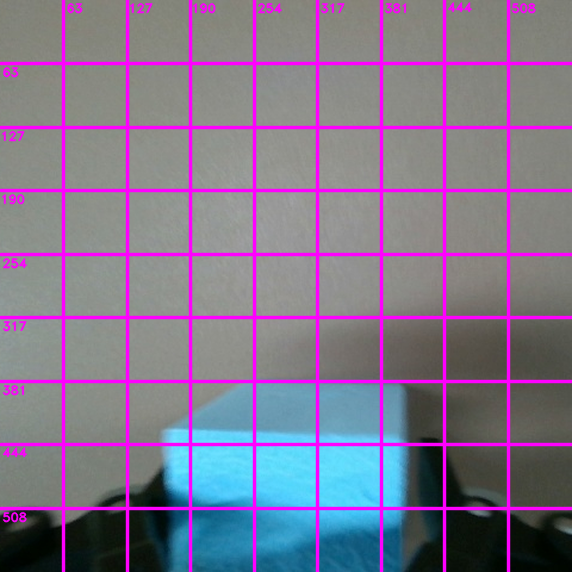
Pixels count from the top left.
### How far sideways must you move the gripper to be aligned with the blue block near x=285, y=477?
Left 0.005 meters.

